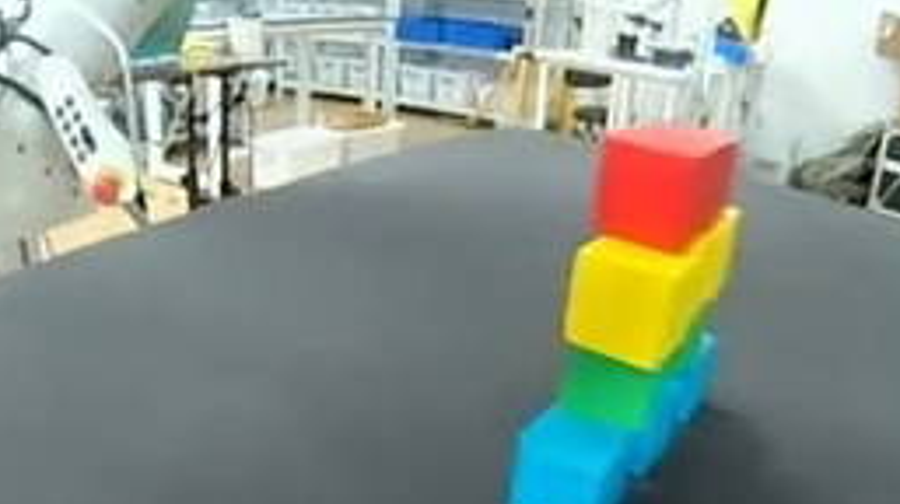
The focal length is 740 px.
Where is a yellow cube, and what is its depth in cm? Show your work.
Location: (632, 309)
Endpoints: (625, 362), (644, 248)
Span in pixels = sqrt((644 - 625)^2 + (362 - 248)^2) = 116 px
Actual span: about 3.3 cm
Distance from the camera = focal length * actual span / span in pixels = 740 * 3.3 / 116 = 21.1 cm
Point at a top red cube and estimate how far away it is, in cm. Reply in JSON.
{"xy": [670, 173], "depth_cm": 20.4}
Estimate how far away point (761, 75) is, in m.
3.836
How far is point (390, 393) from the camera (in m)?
0.299
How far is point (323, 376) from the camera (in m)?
0.307
